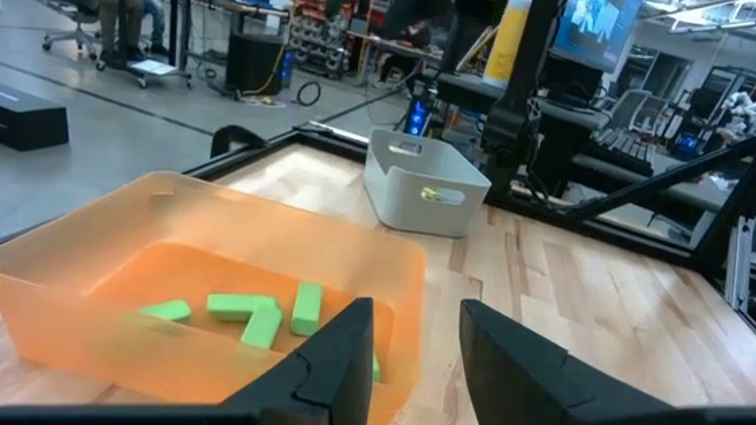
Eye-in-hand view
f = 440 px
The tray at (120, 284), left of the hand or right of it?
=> left
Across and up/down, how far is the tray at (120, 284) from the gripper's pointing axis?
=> 20.5 centimeters to the left, 8.7 centimeters down
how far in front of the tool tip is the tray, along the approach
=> around 19.8 centimeters
